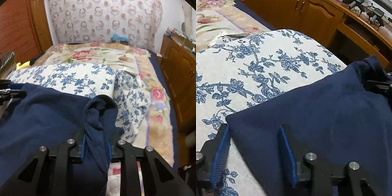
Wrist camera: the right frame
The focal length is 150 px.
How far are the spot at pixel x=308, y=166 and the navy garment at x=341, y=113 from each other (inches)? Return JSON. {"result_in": 4.1}
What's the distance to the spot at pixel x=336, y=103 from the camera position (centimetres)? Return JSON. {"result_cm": 17.5}
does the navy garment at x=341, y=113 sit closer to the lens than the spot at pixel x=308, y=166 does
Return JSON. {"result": false}
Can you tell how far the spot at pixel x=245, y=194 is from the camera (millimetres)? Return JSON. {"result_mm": 97}
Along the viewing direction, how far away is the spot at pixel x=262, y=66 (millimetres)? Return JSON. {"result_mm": 185}
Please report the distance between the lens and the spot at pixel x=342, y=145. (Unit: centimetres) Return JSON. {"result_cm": 14.6}
